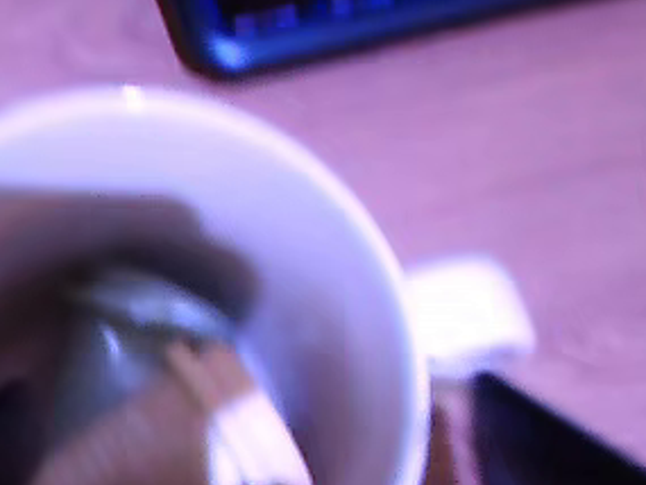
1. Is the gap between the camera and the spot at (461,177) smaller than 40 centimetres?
Yes
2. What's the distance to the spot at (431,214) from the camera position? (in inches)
9.5
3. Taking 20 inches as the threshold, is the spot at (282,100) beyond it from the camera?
No
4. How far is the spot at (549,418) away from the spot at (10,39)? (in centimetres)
16.9
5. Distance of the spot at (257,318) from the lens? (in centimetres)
17.9
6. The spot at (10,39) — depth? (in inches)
9.3
